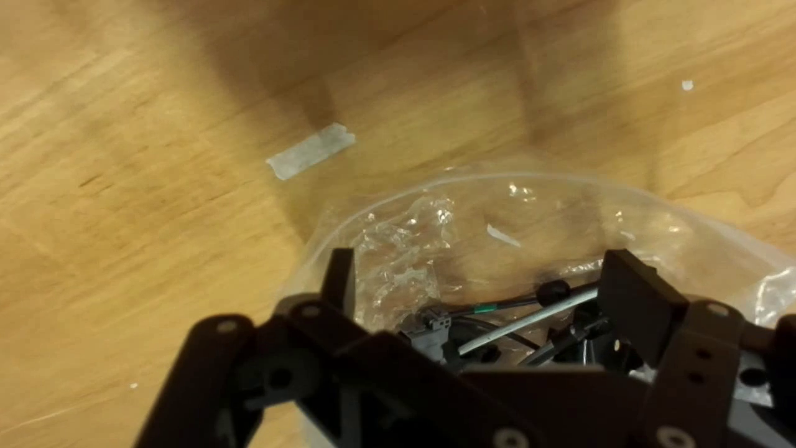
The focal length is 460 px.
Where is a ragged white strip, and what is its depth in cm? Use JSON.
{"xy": [333, 139], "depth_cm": 20.8}
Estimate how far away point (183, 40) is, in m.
0.18
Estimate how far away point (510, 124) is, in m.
0.21
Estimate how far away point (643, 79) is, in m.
0.21
